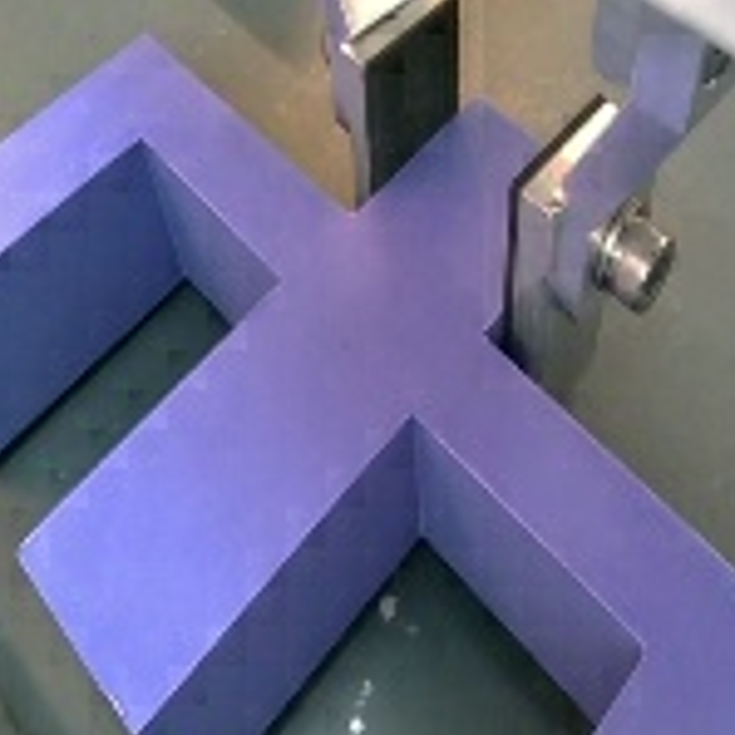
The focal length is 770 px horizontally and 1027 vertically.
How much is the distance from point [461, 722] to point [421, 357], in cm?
approx. 4.9 centimeters
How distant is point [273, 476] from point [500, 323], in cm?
approx. 4.1 centimeters
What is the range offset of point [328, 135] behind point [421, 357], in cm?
approx. 7.4 centimeters
